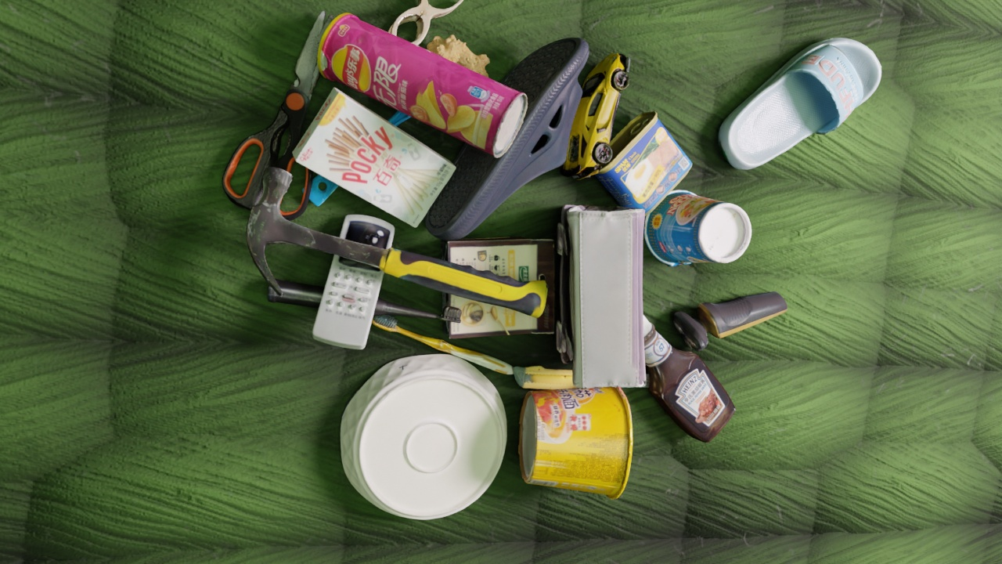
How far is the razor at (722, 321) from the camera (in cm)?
94.9
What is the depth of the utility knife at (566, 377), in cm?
91.6
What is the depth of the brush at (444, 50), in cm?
79.7
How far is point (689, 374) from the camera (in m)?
0.91
